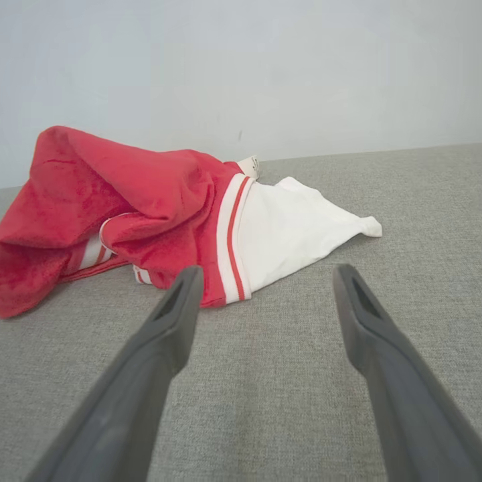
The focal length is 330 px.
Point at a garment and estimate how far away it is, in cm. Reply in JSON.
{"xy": [152, 215], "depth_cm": 20.7}
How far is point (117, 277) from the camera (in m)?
0.255
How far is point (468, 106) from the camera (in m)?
0.529
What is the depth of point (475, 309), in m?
0.194
